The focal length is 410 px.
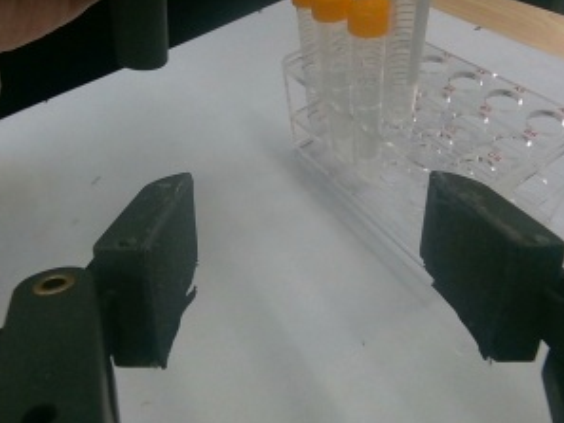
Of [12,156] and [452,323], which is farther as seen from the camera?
[12,156]

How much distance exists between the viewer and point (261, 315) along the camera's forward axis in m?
0.228

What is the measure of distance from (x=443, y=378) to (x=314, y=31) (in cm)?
18.7

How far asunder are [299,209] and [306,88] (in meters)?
0.077

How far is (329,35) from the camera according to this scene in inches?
8.25

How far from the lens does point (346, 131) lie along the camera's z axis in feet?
0.785

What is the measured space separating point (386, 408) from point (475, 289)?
13.0cm

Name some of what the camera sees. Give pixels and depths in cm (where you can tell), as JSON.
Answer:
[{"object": "held tube", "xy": [409, 36], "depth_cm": 17.2}, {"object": "clear rack", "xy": [507, 122]}]

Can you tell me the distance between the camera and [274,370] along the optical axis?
207mm

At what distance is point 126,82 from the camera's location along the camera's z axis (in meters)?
0.409

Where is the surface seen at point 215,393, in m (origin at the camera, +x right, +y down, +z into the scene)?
(-0.033, 0.090, 0.204)

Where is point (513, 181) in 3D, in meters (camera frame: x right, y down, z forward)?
(0.097, -0.013, 0.172)

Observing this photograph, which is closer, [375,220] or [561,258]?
[561,258]

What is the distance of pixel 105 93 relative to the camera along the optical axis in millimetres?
400

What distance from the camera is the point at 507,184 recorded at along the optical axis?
171 mm

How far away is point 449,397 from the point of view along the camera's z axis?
18.8cm

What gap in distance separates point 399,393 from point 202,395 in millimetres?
95

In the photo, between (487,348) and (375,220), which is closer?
(487,348)
